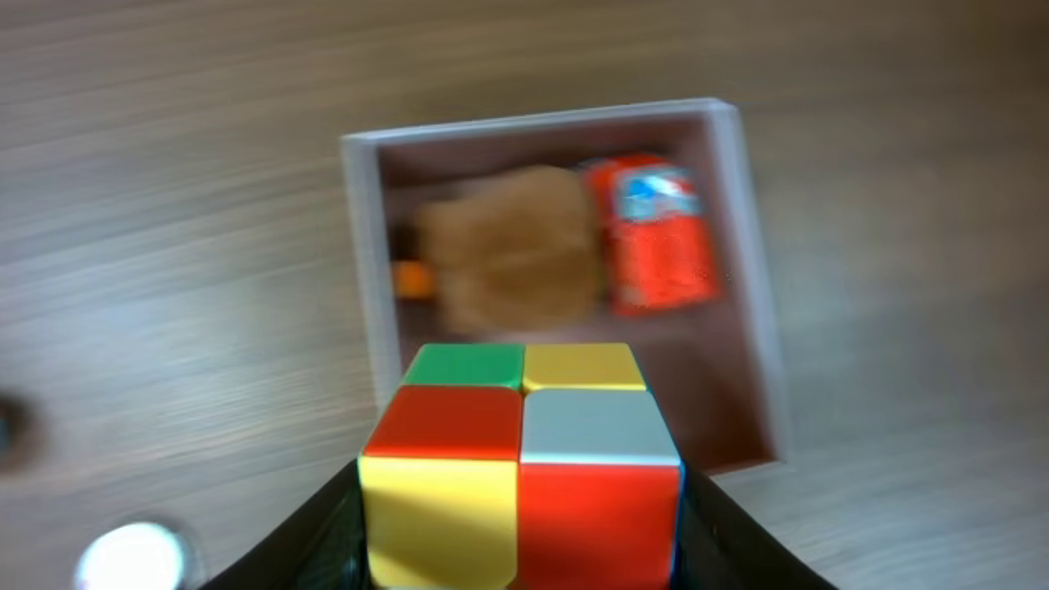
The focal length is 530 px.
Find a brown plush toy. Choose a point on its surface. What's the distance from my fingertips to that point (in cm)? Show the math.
Where the fingertips would meet: at (520, 484), depth ≈ 9.5 cm
Brown plush toy: at (508, 238), depth ≈ 27.1 cm
Forward = object depth - fingertip depth = 27.1 - 9.5 = 17.6 cm
Right of the fingertips ≈ -0.8 cm
Down from the fingertips ≈ -6.3 cm
Total distance = √(forward² + right² + down²) = √(17.6² + (-0.8)² + (-6.3)²) = 18.7 cm
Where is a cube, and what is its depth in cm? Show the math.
Position in the image: (443, 449)
Edges: (360, 485), (516, 489)
Span in pixels = √((516 - 360)² + (489 - 485)²) = 156 px
True span ≈ 2.4 cm
Depth = focal length × true span / span in pixels = 530 × 2.4 / 156 = 8.2 cm
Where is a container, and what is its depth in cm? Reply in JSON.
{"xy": [705, 346], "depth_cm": 34.7}
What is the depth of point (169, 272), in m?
0.324
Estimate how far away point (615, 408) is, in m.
0.093
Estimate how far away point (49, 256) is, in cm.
31.6
